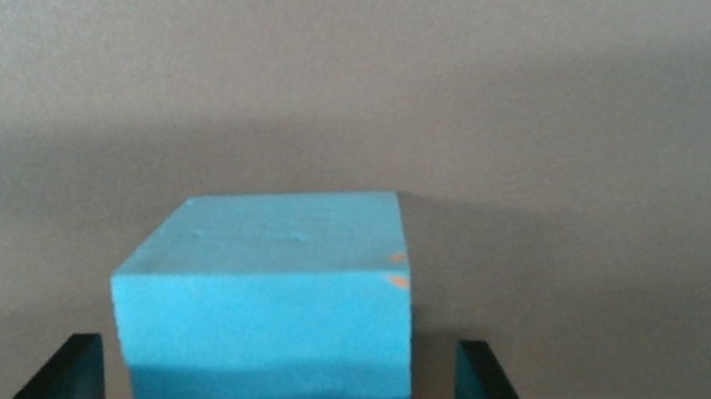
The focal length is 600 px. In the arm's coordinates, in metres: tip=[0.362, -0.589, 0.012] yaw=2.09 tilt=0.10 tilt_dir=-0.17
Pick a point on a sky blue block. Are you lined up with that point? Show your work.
Sky blue block: pixel (268, 368)
Where the gripper would land: (281, 369)
Offset right in the picture ≈ 0.003 m
Offset up in the picture ≈ 0.023 m
Picture right, in the arm's axes = (cos(yaw), sin(yaw)) = (cos(2.09), sin(2.09)) = (-0.496, 0.868)
Picture up, in the arm's axes = (-sin(yaw), cos(yaw)) = (-0.868, -0.496)
Move = offset right · picture right + offset up · picture up = 0.003 · (-0.496, 0.868) + 0.023 · (-0.868, -0.496) = (-0.021, -0.009) m
New position = tip + move = (0.362, -0.589) + (-0.021, -0.009) = (0.341, -0.598) m
Length of the move = √((-0.021)² + (-0.009)²) = 0.023 m
Lined up (within 0.02 m)? 0.023 ≥ 0.02, so no
